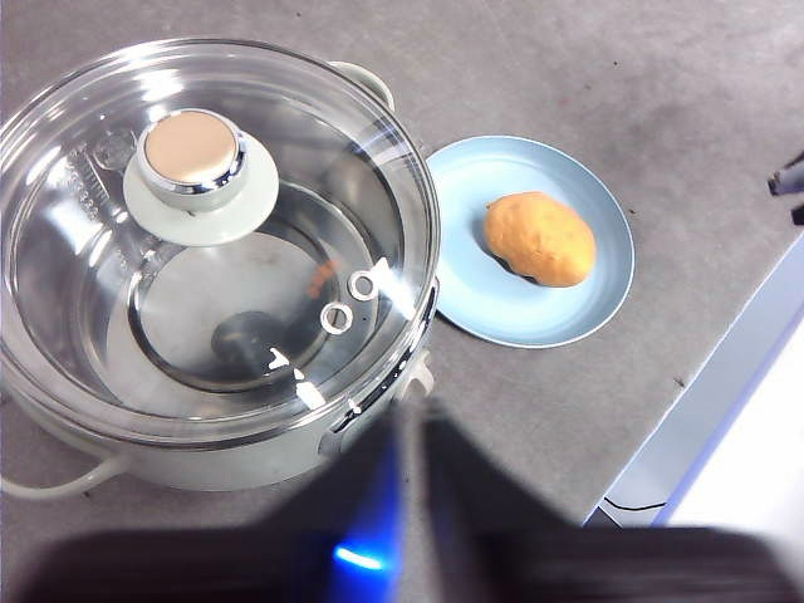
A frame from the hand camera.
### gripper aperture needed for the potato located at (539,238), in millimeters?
64 mm.

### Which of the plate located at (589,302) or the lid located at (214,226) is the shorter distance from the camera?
The lid.

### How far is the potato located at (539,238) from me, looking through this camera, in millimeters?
439 mm.

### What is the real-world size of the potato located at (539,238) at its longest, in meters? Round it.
0.09 m.

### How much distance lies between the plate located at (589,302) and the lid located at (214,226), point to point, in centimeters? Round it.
32 cm.

